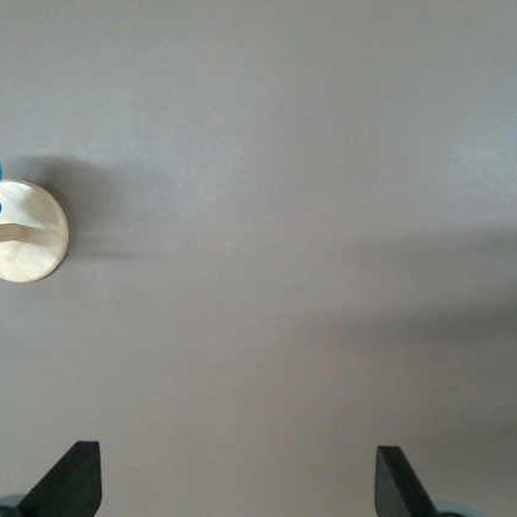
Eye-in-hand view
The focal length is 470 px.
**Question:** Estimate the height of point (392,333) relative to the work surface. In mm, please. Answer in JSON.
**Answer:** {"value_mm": 0}

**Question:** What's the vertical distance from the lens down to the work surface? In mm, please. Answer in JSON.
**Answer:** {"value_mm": 601}

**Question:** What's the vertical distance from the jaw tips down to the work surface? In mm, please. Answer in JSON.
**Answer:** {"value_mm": 452}

